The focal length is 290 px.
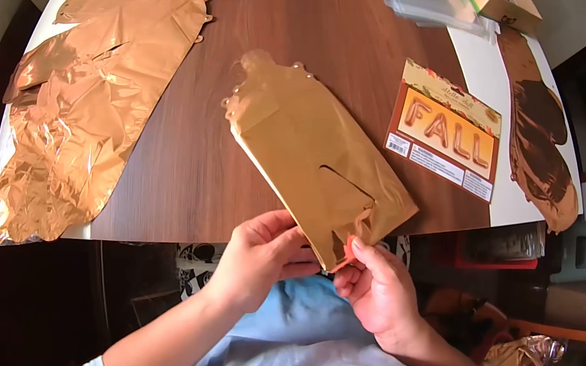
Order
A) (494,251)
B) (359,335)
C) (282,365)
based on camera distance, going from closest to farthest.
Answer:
(282,365)
(359,335)
(494,251)

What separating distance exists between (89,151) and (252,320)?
329 mm

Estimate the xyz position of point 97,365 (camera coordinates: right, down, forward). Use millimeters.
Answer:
(-204, 189, 199)

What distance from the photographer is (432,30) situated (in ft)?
1.32

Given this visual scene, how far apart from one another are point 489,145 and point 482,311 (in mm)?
577

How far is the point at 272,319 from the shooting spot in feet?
1.20

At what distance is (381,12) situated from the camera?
1.304 ft

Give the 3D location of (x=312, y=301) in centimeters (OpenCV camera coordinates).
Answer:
(3.1, 18.0, 40.8)

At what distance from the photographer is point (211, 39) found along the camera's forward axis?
1.209 ft

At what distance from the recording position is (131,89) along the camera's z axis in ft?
1.13

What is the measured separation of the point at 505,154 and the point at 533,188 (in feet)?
0.29

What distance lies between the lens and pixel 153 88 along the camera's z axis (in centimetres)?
34.7

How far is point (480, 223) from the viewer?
34.3cm

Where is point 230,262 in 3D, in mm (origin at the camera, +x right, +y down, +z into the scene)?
(-58, 73, 252)

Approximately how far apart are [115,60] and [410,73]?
1.477 ft

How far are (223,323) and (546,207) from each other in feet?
1.79

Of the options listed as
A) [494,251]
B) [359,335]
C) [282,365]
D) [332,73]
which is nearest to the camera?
[282,365]

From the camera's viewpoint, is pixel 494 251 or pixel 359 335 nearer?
pixel 359 335

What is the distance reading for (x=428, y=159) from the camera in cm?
35.5

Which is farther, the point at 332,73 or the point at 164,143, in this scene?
the point at 332,73

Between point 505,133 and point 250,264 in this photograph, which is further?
point 505,133

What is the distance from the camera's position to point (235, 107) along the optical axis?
343 millimetres

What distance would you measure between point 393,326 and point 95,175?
0.40m
